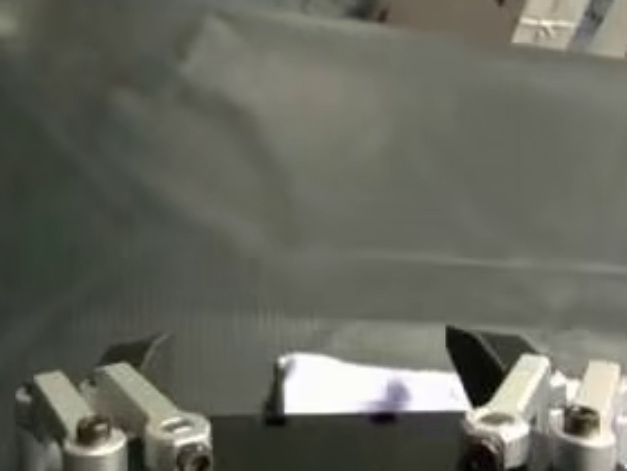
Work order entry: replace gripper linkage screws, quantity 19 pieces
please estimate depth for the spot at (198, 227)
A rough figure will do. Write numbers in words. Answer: Two hundred seventy-four millimetres
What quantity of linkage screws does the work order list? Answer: The work order lists 19 pieces.
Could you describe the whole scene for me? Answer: A robot gripper with silver metal linkages and dark fingertips reaches in from the bottom of the view, over a dull grey-green surface that looks like wrinkled sheeting. Between its jaws, partly hidden behind a dark bar, is something white with purplish marks. Along the top edge there are glimpses of a brown object and some pale clutter.
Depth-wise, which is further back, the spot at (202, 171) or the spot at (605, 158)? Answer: The spot at (605, 158)
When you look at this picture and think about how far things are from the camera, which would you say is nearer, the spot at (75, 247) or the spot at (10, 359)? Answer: The spot at (10, 359)
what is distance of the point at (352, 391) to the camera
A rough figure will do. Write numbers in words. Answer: Two hundred thirty-eight millimetres
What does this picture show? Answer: It shows an open two-fingered gripper above a creased grey-green surface, with a white item marked with purple near the bottom.
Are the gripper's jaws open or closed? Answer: The jaws are wide open.
